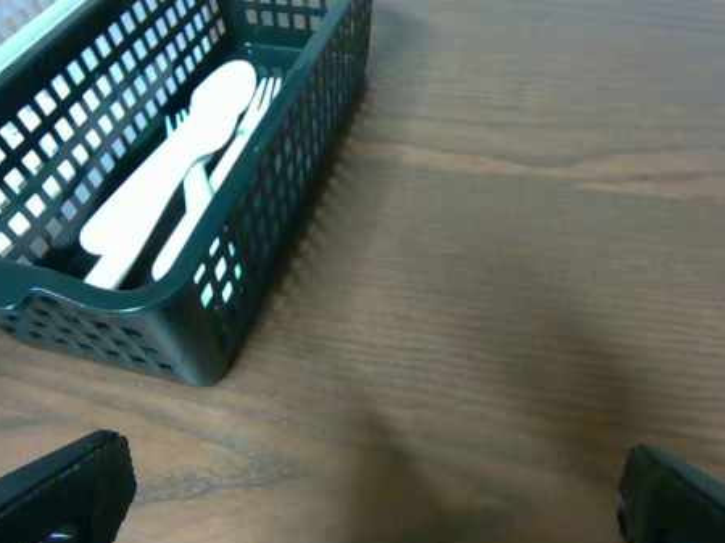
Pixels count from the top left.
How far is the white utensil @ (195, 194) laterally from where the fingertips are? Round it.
0.10 meters to the left
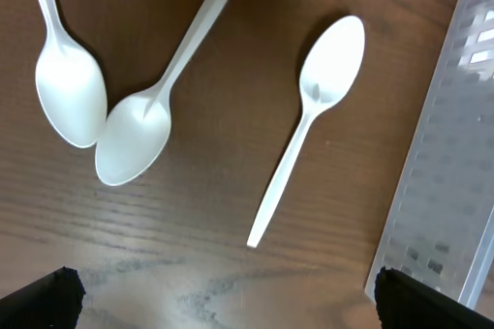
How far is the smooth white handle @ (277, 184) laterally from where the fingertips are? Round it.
0.04 meters to the right
